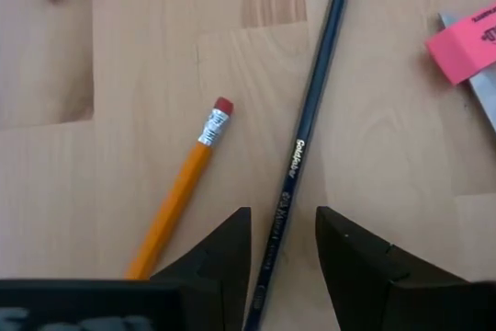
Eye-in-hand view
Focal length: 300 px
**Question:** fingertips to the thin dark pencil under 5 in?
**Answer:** Yes

